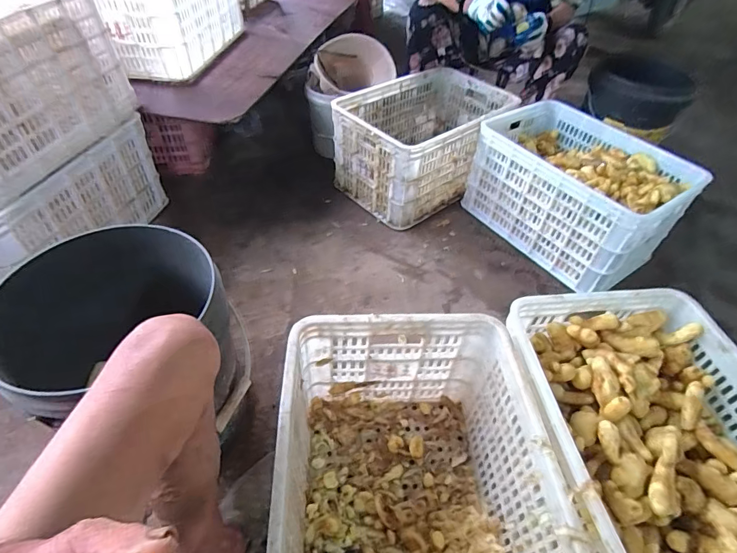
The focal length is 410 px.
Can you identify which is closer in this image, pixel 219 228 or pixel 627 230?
pixel 627 230

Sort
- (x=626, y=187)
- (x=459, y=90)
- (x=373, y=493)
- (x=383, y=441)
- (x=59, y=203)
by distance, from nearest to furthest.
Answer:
(x=373, y=493) → (x=383, y=441) → (x=59, y=203) → (x=626, y=187) → (x=459, y=90)

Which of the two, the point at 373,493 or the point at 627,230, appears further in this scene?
the point at 627,230

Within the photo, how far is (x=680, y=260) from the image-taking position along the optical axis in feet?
4.11

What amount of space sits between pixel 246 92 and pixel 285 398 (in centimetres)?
106.6

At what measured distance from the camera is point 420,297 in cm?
111.3

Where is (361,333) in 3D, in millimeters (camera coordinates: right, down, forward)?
(-11, 96, 699)

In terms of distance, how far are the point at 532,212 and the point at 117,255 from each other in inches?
40.65

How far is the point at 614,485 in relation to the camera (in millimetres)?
600

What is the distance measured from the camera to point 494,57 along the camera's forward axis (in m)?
1.60

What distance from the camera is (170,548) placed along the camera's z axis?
23.4 centimetres

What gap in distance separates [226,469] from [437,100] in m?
1.41

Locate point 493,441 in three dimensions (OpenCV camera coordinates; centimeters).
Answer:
(21.8, 28.7, 71.9)

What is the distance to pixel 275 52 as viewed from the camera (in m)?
1.45

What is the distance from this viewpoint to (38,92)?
884 mm

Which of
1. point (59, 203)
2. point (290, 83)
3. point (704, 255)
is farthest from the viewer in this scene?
point (290, 83)

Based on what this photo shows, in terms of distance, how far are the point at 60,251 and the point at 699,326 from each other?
3.572ft

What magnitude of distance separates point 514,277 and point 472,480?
24.34 inches

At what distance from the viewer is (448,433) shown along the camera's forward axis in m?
0.84

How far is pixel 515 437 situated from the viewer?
0.64 meters

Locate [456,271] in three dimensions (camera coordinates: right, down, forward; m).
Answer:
(0.255, -0.014, 1.198)

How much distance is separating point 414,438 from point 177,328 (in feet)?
1.79
